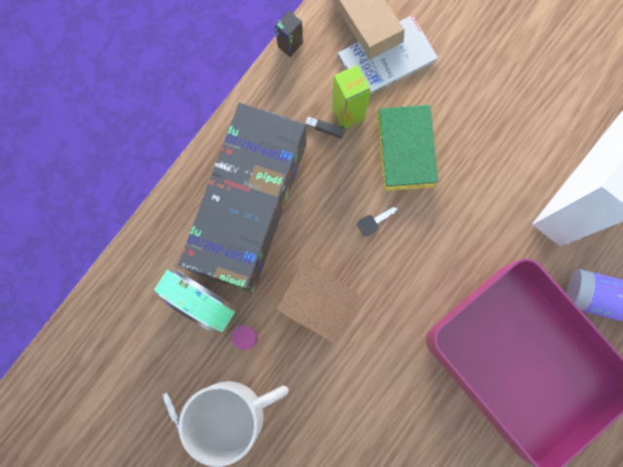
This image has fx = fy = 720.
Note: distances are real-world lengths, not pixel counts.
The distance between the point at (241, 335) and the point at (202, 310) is 61mm.
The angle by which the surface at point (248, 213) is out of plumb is 90 deg.
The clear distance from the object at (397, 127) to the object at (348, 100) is 15mm.
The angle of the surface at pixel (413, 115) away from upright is 90 deg.
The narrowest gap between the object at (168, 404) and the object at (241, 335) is 93mm.
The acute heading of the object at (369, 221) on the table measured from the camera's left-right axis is 30 deg.
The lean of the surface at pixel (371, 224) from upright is 89 deg.
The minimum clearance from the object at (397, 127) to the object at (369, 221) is 21mm.
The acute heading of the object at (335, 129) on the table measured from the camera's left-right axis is 21 deg.
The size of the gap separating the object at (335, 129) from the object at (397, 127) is 39mm.
